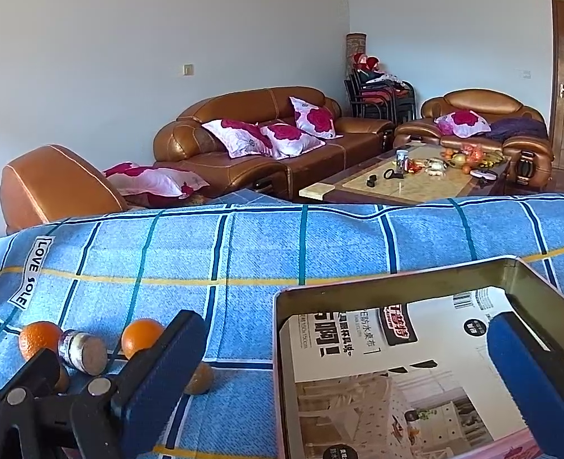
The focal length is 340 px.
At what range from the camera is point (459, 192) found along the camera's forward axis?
54.90 inches

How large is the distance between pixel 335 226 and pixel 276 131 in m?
2.343

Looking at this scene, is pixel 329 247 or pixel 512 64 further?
pixel 512 64

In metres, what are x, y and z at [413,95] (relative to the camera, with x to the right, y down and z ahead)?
(1.599, -1.669, 3.817)

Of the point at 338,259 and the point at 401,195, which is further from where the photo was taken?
the point at 401,195

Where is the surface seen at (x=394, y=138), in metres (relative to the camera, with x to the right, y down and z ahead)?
(1.096, -0.898, 3.170)

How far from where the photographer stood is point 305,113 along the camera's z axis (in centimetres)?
296.4

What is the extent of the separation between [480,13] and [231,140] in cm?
332.1

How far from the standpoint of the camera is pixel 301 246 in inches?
12.21

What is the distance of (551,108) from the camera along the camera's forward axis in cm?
286.1

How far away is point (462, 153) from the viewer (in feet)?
5.708

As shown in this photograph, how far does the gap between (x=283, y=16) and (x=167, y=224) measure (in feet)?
11.556

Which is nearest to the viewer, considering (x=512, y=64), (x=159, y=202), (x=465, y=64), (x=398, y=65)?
(x=159, y=202)

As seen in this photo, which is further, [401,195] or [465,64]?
[465,64]

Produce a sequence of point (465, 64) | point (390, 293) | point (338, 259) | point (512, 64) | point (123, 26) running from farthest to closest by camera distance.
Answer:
point (465, 64)
point (512, 64)
point (123, 26)
point (338, 259)
point (390, 293)

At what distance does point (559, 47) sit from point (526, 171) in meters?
1.835

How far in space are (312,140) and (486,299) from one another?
2511mm

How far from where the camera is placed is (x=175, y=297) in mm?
298

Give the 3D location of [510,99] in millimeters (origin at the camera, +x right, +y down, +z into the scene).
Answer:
(2376, -1388, 2870)

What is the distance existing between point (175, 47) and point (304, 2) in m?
1.782

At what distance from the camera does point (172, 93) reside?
8.093ft

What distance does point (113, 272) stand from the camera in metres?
0.320

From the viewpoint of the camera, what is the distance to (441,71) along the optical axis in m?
3.503
